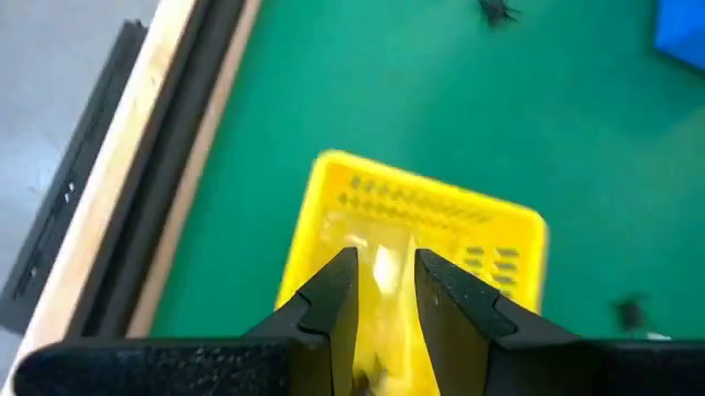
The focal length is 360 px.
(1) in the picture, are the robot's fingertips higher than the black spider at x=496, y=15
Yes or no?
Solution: No.
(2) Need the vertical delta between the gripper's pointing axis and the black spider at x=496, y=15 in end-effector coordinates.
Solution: Offset is 9.2 centimeters up.
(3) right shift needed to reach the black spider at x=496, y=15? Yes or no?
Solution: Yes.
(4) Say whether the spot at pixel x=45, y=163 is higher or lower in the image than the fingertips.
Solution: The spot at pixel x=45, y=163 is higher in the image.
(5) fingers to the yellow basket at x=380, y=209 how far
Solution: Around 7.7 centimeters, I'd say.
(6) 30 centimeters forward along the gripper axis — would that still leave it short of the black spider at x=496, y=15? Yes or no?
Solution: No.
